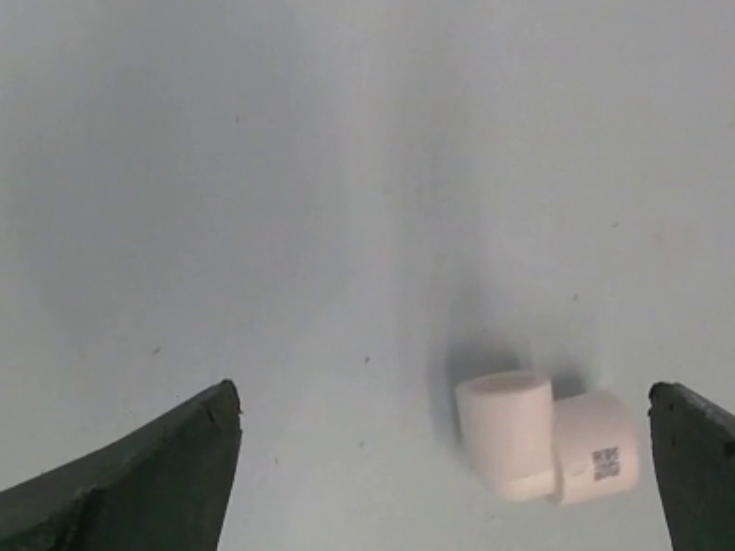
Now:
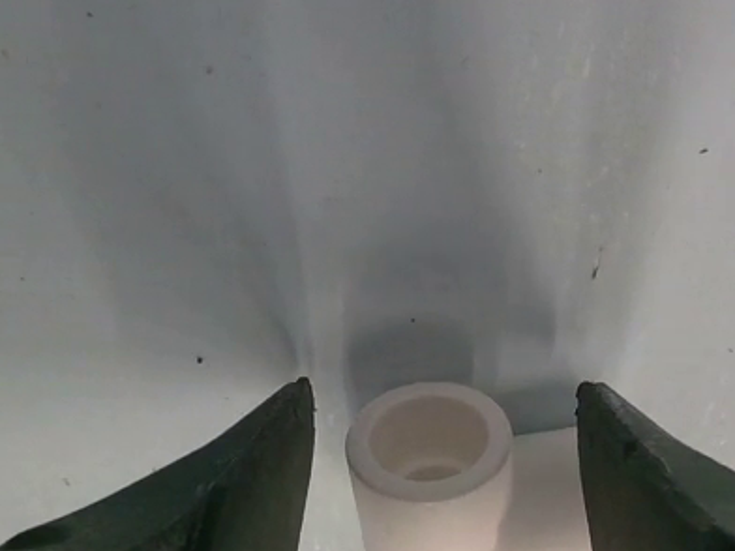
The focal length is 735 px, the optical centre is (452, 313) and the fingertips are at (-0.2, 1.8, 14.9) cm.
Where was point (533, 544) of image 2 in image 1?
[573, 434]
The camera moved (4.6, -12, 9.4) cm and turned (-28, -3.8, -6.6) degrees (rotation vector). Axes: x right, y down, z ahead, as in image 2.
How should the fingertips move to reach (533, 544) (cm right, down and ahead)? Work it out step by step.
In image 1: (573, 434)
Lens distortion: small
With the camera's turn undone = (573, 434) rotated by (28, 3.8, 6.6) degrees = (636, 82)
Disparity in y = 82 - 544 = -462 px
Pixels from centre = 82 - 313 = -231 px
Depth = (focal length * move down - pixels from centre * move ahead) / disparity = (735 * (-12) - (-231) * 9.4) / (-462) = (-8820 - (-2171.4)) / (-462) = -6648.6 / (-462) = 14.4 cm
Right of the camera = (x - centre x) * depth / focal length = (533 - 452) * 14.4 / 735 = 1.6 cm
Down from the camera = (y - centre y) * depth / focal length = (544 - 313) * 14.4 / 735 = 4.5 cm
From the fingertips = (right, down, depth) - fingertips = (1.6, 4.5, 14.4) - (-0.2, 1.8, 14.9) = (1.8, 2.7, -0.5) cm
If I closed now, would that point be between the fingertips? maybe
